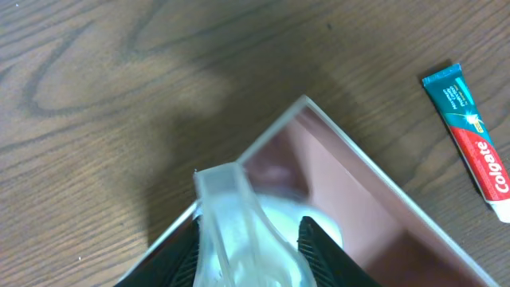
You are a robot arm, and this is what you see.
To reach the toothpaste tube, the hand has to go right.
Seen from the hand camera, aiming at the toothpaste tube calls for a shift up.
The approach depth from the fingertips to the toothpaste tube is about 15.8 cm.
